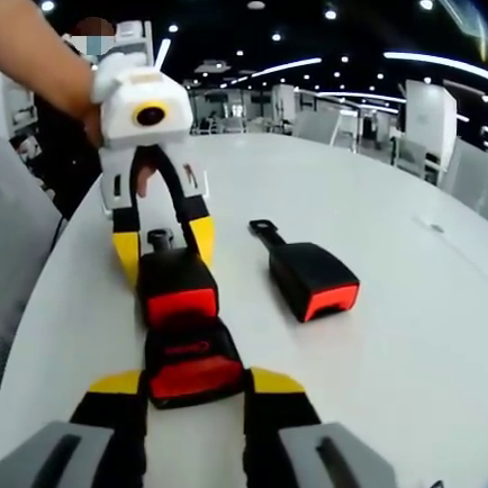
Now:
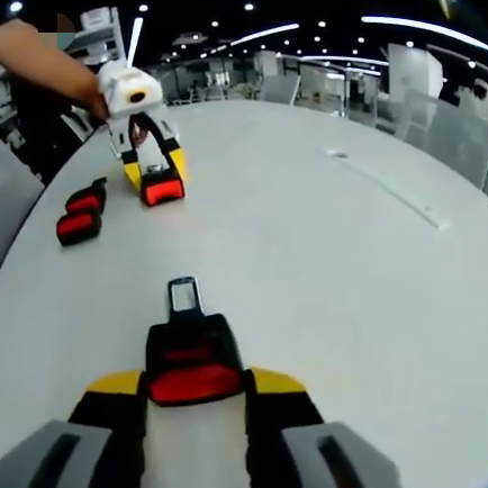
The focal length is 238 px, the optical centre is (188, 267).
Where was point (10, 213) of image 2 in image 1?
[13, 262]
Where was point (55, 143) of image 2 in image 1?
[75, 159]
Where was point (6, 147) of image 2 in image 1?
[14, 154]
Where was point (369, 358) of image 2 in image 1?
out of view
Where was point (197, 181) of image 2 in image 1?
hidden
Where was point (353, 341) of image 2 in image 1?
out of view
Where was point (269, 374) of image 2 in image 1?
on the gripper
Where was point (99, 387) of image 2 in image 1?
on the gripper
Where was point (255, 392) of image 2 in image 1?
on the gripper
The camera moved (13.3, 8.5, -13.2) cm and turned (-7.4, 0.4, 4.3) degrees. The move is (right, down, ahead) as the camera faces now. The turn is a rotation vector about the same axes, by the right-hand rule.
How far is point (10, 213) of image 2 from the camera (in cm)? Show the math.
In image 1: (13, 262)
Lens distortion: too large to triangulate
Depth ~ 35.0 cm
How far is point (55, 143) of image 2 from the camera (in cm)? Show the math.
In image 1: (75, 159)
Lens distortion: too large to triangulate
Depth ~ 102.5 cm
